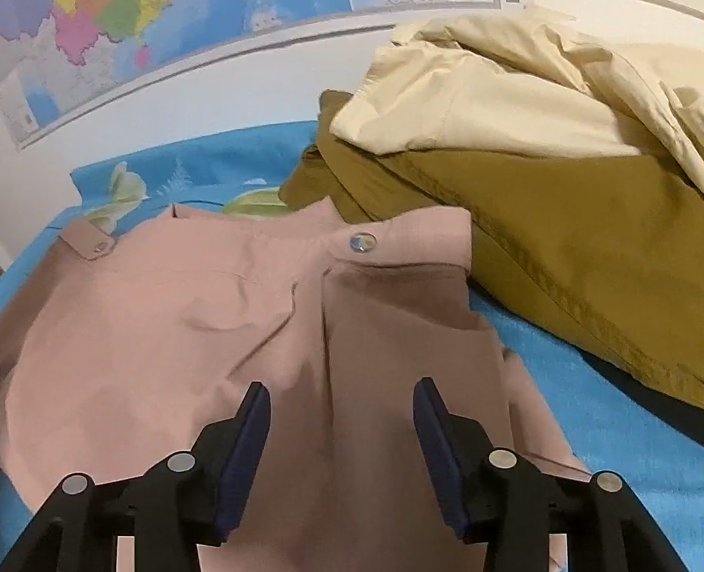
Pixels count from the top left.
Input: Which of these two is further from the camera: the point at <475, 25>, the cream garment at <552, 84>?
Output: The point at <475, 25>.
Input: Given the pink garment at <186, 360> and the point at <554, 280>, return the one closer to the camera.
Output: The point at <554, 280>.
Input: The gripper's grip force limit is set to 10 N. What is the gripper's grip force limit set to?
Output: The gripper's grip force limit is set to 10 N.
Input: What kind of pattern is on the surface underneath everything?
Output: Pale green and white leaf-like shapes
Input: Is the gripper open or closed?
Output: The gripper is open.
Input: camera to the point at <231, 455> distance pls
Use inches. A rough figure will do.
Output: 3 inches.
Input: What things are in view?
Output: Pink garment, cream garment, mustard-brown garment, blue patterned cloth, map on the wall, gripper fingers
